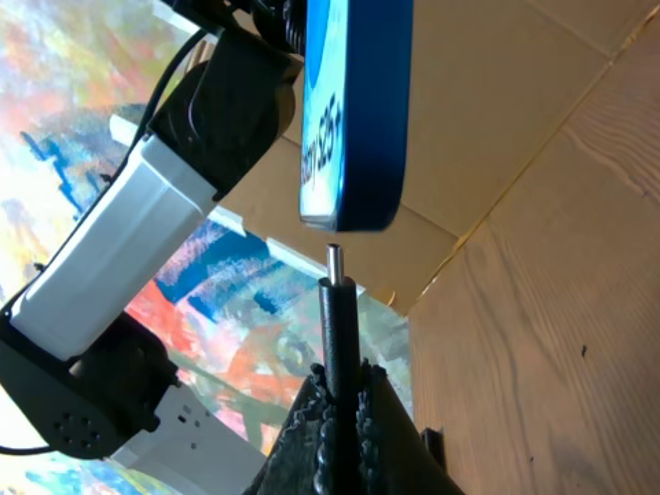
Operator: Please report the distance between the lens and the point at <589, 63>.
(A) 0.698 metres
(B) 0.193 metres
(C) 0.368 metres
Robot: (A) 0.698 metres
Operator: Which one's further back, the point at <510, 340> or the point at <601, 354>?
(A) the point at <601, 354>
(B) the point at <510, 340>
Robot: (B) the point at <510, 340>
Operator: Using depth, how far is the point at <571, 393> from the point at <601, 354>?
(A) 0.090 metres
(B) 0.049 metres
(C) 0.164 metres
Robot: (B) 0.049 metres
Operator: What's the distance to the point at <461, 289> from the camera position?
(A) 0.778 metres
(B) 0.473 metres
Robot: (A) 0.778 metres
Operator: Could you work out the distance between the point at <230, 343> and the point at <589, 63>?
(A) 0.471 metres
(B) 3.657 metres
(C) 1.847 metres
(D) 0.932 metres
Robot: (D) 0.932 metres
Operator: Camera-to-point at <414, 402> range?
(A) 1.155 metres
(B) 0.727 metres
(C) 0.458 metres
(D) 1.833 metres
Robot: (B) 0.727 metres
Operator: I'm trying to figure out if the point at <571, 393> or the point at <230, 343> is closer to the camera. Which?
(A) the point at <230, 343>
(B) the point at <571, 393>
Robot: (B) the point at <571, 393>
